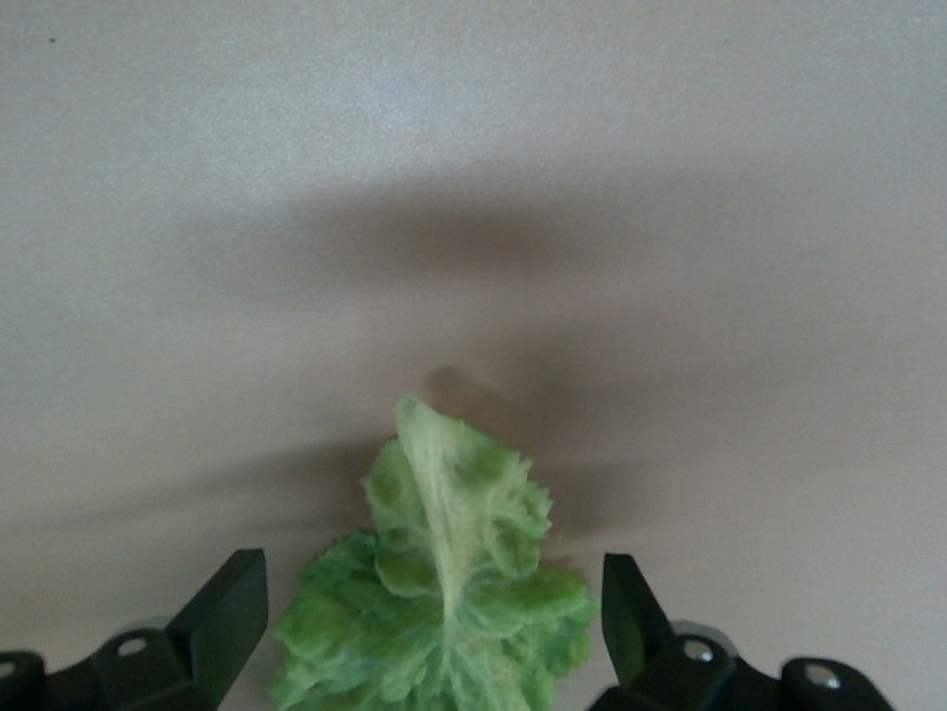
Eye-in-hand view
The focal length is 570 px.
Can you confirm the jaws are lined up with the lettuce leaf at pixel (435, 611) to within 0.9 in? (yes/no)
No.
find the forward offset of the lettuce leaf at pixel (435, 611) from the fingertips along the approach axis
Something like 3.4 cm.
